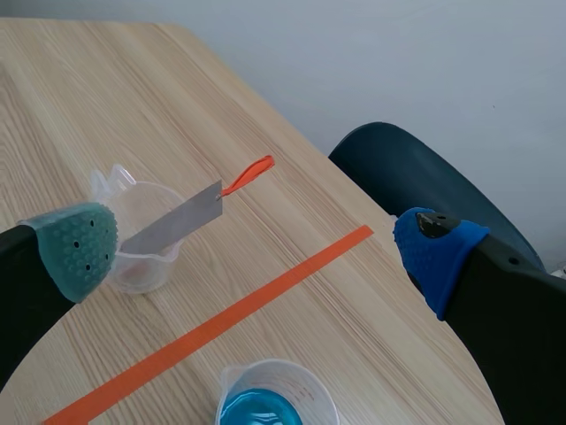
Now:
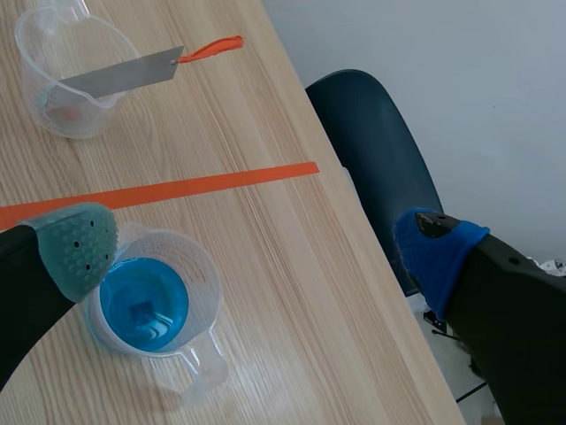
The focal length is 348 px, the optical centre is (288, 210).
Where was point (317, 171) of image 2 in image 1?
[372, 232]
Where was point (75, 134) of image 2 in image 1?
[148, 286]
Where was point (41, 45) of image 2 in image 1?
hidden
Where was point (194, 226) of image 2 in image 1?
[278, 335]
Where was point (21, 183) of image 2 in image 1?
[116, 352]
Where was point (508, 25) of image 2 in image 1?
[495, 24]
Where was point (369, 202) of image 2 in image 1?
hidden
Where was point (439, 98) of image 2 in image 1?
[455, 112]
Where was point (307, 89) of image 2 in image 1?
[330, 157]
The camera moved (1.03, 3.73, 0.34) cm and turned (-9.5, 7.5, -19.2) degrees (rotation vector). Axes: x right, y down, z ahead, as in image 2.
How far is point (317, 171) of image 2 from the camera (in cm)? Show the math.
In image 1: (372, 232)
Lens distortion: small
With the camera's turn undone = (372, 232) rotated by (9.5, -7.5, 19.2) degrees = (324, 194)
Shift in y = 194 − 171 = 23 px
Pixels from centre = 194 − 210 = -16 px
Depth = (focal length × move down − pixels from centre × move ahead) ÷ shift = (348 × 3.73 − (-16) × 0.34) ÷ 23 = (1298.04 − (-5.44)) ÷ 23 = 1303.48 ÷ 23 = 56.7 cm
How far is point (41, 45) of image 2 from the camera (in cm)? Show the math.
In image 1: hidden, so can't triangulate
Depth by eye ≈ 30.1 cm
